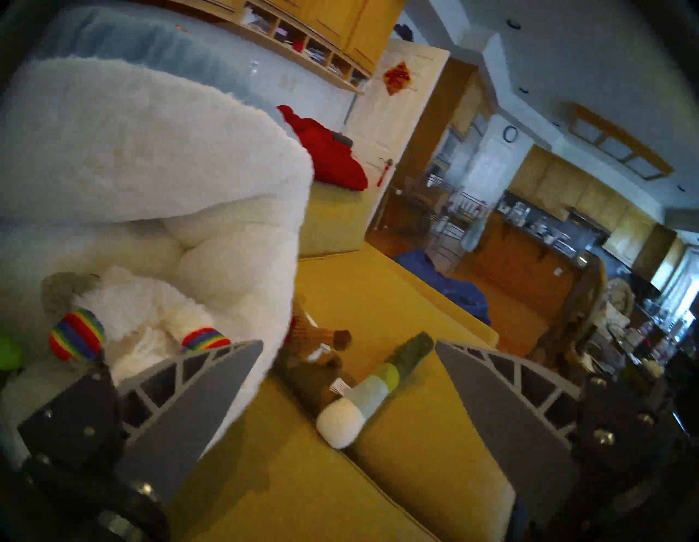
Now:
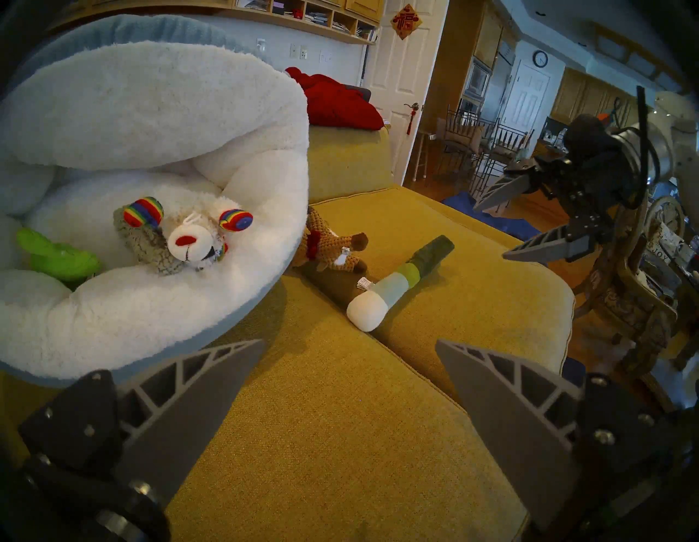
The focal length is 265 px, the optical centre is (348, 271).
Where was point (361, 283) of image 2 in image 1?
[335, 387]
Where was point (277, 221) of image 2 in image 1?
[256, 330]
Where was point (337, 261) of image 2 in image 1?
[311, 356]
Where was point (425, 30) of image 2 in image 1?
[413, 91]
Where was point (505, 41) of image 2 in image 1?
[481, 113]
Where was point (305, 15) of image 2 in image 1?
[304, 50]
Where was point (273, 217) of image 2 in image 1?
[252, 323]
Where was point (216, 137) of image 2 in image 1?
[193, 203]
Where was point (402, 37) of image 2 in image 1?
[390, 93]
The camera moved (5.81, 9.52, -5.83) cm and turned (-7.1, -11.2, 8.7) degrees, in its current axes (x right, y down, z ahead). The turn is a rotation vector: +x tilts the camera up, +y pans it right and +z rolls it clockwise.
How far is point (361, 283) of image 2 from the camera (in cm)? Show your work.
Match in image 1: (335, 387)
Lens distortion: small
Without the rotation = (335, 387) rotated by (7.1, 11.2, -8.7) degrees = (401, 348)
Parallax in y = 348 − 283 = 65 px
Pixels from centre = 348 − 271 = 77 px
Depth = (focal length × move down − pixels from centre × move ahead) ÷ parallax = (265 × 9.52 − 77 × (-5.83)) ÷ 65 = (2522.8 − (-448.91)) ÷ 65 = 2971.71 ÷ 65 = 45.7 cm
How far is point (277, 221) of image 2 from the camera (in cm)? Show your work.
Match in image 1: (256, 330)
Lens distortion: small
Without the rotation = (256, 330) rotated by (7.1, 11.2, -8.7) degrees = (319, 303)
Parallax in y = 303 − 221 = 82 px
Pixels from centre = 303 − 271 = 32 px
Depth = (focal length × move down − pixels from centre × move ahead) ÷ parallax = (265 × 9.52 − 32 × (-5.83)) ÷ 82 = (2522.8 − (-186.56)) ÷ 82 = 2709.36 ÷ 82 = 33.0 cm
